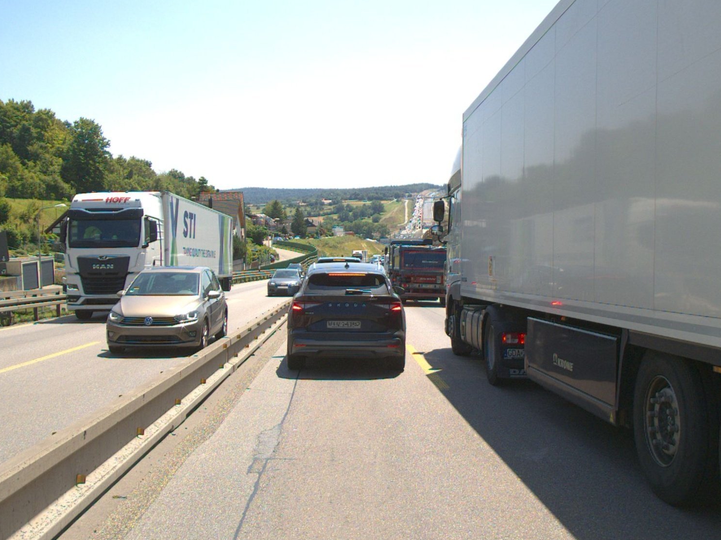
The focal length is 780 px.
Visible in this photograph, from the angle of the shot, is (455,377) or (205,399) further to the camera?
(455,377)

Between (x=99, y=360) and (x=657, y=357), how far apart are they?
1018 cm

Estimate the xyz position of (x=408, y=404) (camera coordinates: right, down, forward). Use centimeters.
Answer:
(55, 148, 905)

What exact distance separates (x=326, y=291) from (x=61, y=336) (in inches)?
373

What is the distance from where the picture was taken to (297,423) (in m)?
7.93

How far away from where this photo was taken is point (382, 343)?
11074mm

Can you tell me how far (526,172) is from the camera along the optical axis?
349 inches

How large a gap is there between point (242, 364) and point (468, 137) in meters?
5.01

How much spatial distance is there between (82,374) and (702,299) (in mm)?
9257

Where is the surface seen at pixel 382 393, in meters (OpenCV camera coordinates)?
(0.27, 1.48, 9.84)

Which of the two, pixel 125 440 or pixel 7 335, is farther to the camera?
pixel 7 335

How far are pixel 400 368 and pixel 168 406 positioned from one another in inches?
191

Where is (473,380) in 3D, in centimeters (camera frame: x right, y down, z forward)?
(159, 147, 1102)

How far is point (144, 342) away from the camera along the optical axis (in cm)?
1497

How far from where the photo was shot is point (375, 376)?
1129cm

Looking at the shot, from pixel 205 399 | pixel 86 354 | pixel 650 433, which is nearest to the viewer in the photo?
pixel 650 433

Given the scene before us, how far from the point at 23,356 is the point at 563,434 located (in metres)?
10.3

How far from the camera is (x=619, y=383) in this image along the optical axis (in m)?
5.95

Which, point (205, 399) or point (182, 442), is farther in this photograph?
point (205, 399)

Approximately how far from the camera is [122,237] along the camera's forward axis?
79.8 feet

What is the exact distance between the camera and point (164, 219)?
1032 inches

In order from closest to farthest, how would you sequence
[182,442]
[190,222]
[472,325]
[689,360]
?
[689,360], [182,442], [472,325], [190,222]

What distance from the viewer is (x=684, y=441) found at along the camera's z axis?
17.2 ft
